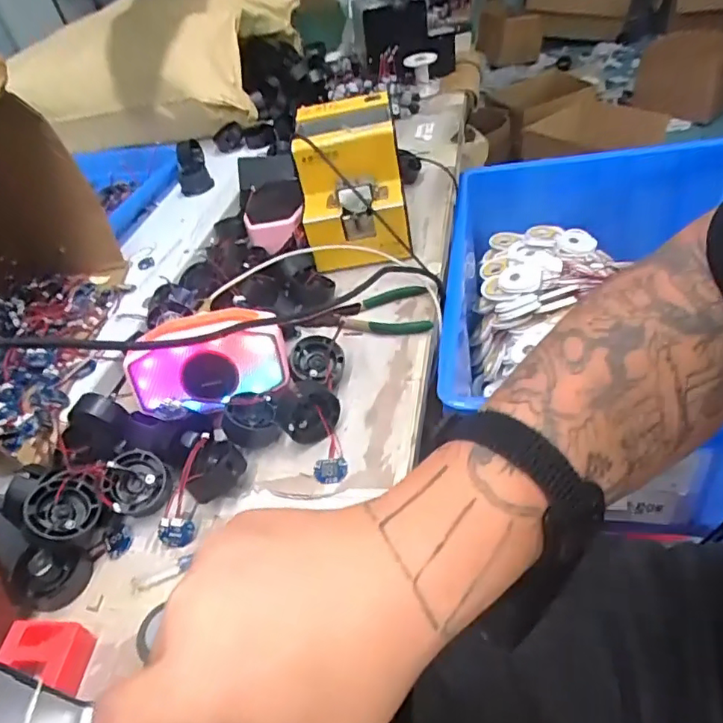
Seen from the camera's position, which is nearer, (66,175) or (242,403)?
(242,403)

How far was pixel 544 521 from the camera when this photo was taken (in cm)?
22.5

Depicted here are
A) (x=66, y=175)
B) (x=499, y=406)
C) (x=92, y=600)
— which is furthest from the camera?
(x=66, y=175)

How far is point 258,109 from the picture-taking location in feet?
3.298

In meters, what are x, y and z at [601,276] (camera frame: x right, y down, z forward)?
(0.333, -0.117, 0.770)

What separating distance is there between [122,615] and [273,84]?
100.5cm

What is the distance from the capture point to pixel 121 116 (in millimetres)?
1014

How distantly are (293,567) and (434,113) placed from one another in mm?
965

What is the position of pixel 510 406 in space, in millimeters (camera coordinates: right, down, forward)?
(67, 20, 250)

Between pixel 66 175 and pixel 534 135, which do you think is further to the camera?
pixel 534 135

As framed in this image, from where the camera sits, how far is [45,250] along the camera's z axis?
71.3 cm

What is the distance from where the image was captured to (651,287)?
10.83 inches

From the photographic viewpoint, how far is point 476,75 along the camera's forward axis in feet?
3.890

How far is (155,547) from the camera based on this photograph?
46.1 centimetres

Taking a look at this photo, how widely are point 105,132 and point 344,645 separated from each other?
111.6 cm

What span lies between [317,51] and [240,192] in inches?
19.53

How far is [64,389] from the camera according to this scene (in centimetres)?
58.5

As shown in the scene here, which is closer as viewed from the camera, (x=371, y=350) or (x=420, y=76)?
(x=371, y=350)

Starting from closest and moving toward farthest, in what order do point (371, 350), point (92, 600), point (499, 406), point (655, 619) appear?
point (499, 406)
point (655, 619)
point (92, 600)
point (371, 350)

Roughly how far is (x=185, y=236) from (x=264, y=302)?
0.223 metres

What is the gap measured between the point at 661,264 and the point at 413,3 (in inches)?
41.34

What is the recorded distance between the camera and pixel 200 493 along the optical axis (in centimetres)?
46.4

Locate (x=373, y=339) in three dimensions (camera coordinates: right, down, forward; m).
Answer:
(0.013, -0.023, 0.591)
